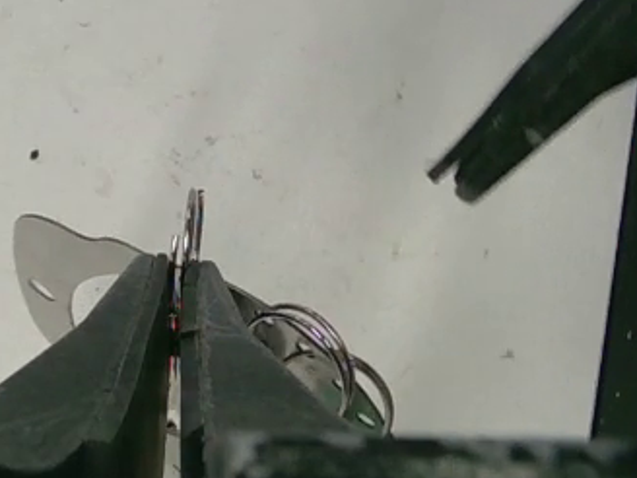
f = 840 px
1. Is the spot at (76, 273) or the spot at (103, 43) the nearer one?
The spot at (76, 273)
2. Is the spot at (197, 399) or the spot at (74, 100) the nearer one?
The spot at (197, 399)
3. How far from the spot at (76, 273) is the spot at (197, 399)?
Roughly 0.342 m
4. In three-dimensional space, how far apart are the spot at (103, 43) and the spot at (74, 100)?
Roughly 0.044 m
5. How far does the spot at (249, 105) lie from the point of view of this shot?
Roughly 0.461 m
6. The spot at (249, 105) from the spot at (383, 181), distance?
Roughly 0.087 m
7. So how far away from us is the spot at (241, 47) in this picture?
Roughly 0.482 m
